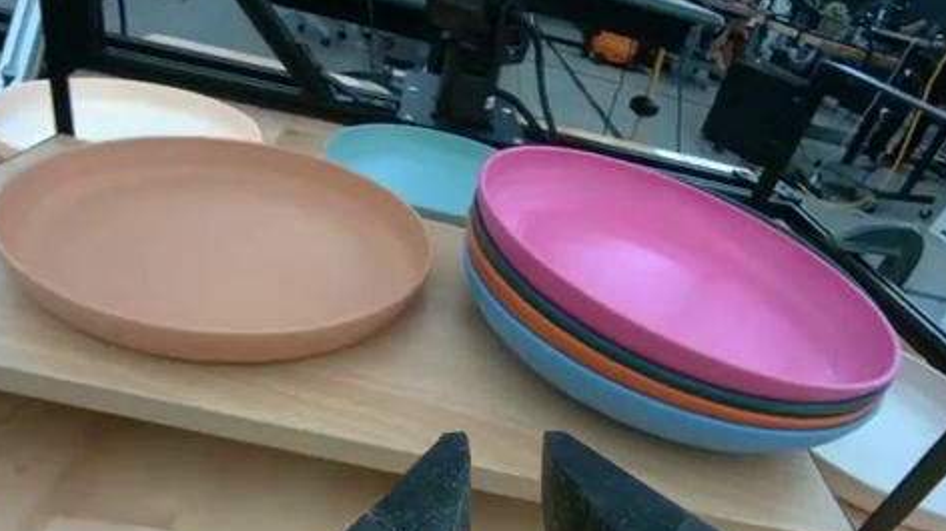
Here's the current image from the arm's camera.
How far forward until the jaws are level with the magenta plate seen at (670, 271)? Measure in cm. Tell me briefly. Roughly 23.1 cm ahead of the tips.
Sideways adjustment for the magenta plate seen at (670, 271)? Measure in cm. Tell me briefly. For the magenta plate seen at (670, 271): 10.2 cm to the right.
In the left-right direction, how far is the peach-coloured plate seen at (221, 251) from the fingers? Measure in cm. Tell me briefly. Roughly 11.8 cm to the left.
I need to line up with the orange plate seen at (560, 339). How far sideways? Measure in cm. Tell me briefly. 2.8 cm to the right, more or less.
what is distance of the orange plate seen at (560, 339) to the camera
Measure in cm. Tell me briefly. About 23.1 cm.
